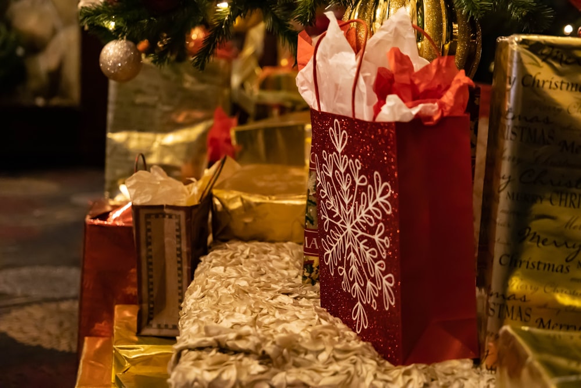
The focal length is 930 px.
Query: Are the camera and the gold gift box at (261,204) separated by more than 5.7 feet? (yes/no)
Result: No
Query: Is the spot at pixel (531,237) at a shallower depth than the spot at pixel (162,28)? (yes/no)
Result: Yes
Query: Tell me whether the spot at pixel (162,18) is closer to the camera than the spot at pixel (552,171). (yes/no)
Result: No
